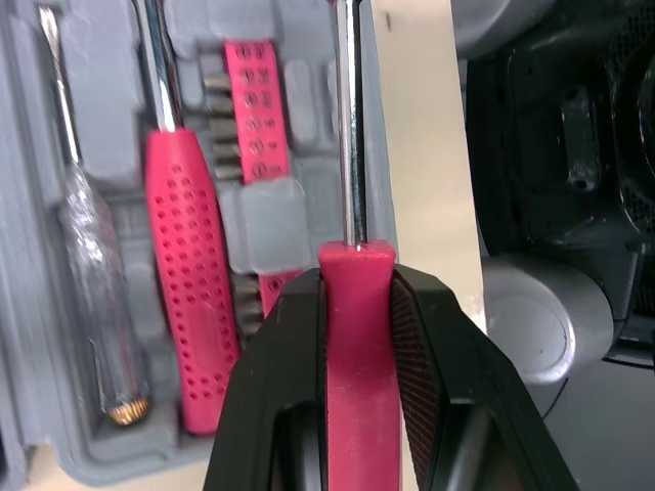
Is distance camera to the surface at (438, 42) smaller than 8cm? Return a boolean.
False
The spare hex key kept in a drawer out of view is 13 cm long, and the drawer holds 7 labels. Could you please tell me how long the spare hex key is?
The spare hex key is 13 cm long.
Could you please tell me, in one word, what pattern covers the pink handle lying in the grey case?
Dots
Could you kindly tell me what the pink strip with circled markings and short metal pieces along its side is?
It is a holder for screwdriver bits.
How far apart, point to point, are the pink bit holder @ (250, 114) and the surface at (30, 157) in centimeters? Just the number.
6.5
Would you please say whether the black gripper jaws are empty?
No, the jaws are holding a pink-handled tool.
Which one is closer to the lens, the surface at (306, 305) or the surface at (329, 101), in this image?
surface at (306, 305)
